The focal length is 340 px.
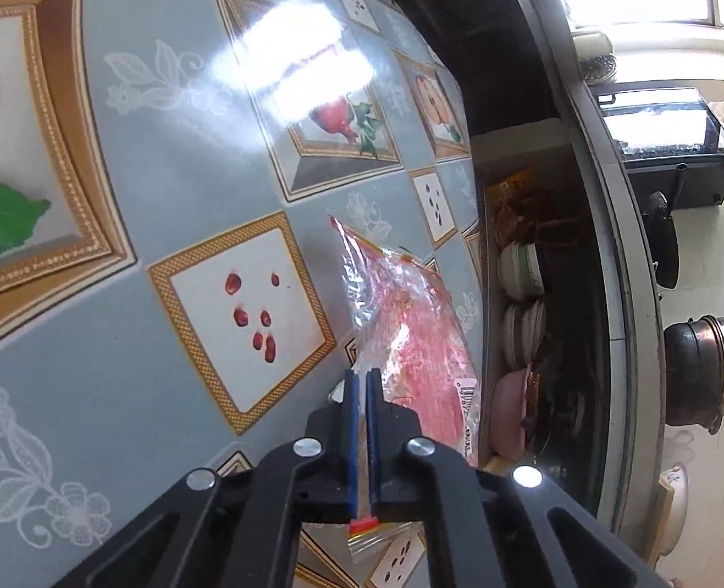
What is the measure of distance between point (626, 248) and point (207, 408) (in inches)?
30.61

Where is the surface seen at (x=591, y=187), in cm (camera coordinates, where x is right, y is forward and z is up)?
(57.4, 67.2, 26.8)

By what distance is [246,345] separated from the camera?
0.396ft

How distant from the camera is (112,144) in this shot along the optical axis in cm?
8.0

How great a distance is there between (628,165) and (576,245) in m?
0.409

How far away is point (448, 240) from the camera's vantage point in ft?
0.985

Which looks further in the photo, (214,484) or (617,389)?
(617,389)

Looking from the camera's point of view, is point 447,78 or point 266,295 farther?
point 447,78

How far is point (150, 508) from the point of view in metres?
0.052

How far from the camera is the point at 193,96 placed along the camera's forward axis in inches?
4.15

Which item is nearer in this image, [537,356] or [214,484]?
[214,484]

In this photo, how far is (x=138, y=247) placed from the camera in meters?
0.089

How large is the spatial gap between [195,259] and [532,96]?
4.495ft

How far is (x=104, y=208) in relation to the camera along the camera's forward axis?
0.079 metres

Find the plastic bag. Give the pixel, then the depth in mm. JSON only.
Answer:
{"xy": [414, 338], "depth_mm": 157}

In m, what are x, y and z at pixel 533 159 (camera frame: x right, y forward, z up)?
(0.509, 0.855, 0.402)

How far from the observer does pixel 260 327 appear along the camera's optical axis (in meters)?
0.128

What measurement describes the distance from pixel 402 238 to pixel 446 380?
0.112 metres
